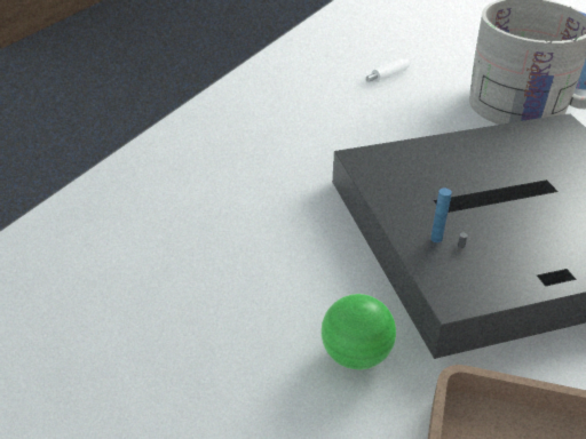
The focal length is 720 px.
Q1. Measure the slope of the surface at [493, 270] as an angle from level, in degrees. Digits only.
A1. 0

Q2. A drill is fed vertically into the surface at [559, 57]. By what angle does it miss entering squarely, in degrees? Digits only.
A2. 89

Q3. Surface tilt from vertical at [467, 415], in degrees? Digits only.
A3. 90

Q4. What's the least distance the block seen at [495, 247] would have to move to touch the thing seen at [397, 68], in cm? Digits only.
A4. 13

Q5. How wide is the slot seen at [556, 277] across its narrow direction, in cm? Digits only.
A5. 1

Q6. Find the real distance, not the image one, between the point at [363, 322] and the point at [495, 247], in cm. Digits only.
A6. 11

